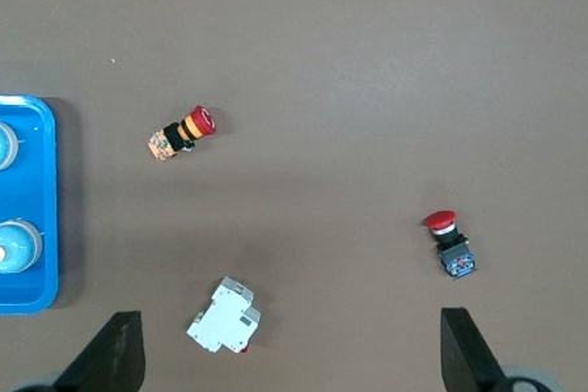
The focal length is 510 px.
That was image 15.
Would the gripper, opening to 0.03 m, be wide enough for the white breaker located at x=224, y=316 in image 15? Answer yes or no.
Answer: No
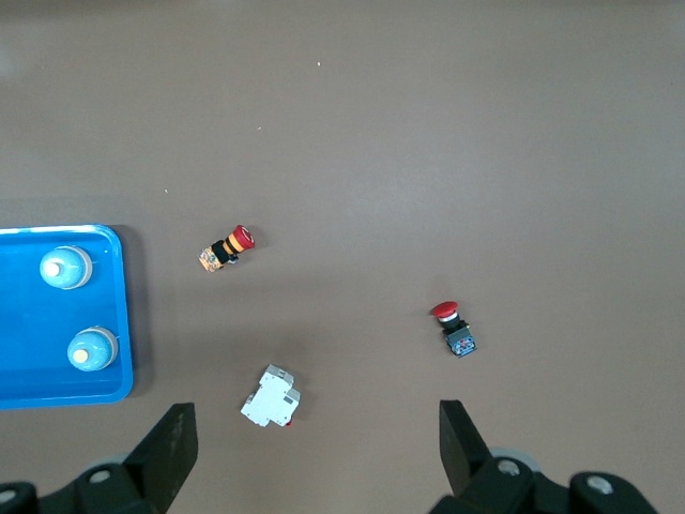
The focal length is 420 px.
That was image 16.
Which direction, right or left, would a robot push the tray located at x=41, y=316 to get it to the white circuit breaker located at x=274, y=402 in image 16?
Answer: right
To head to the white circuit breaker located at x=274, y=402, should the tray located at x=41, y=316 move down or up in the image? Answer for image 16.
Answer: down
